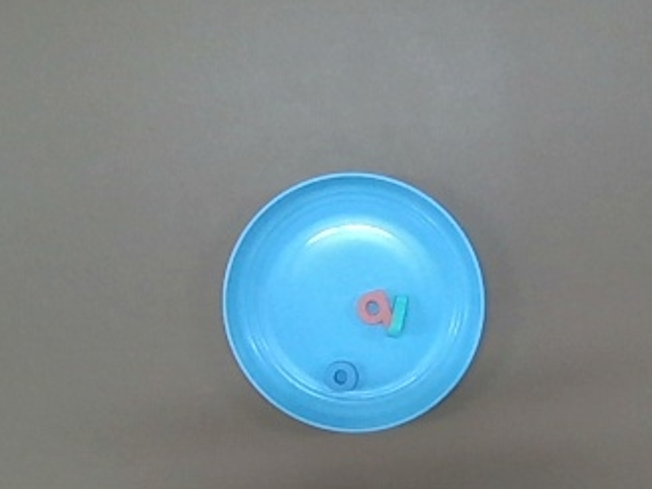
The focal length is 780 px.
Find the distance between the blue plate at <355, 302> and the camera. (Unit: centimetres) Around 60.3 centimetres.
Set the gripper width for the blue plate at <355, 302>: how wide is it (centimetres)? That'd be about 19.7 centimetres.
